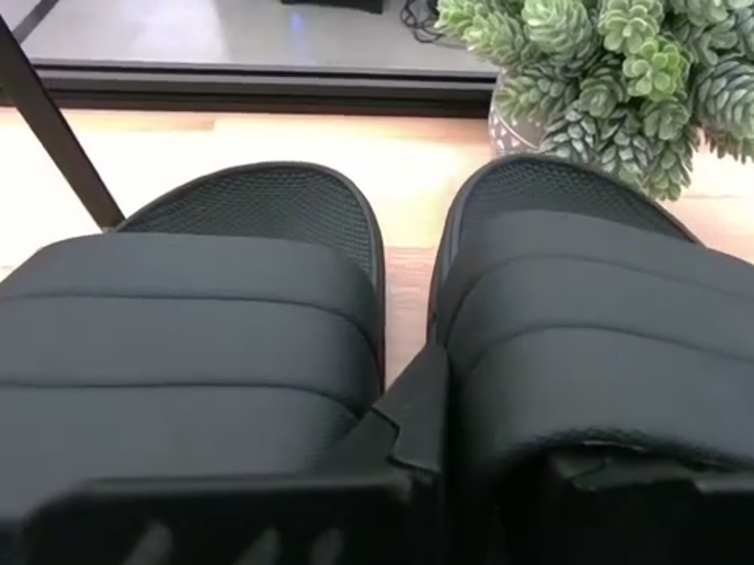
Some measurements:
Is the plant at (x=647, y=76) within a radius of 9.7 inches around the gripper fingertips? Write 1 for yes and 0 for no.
1
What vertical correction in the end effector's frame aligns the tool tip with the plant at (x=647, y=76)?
up 2.5 inches
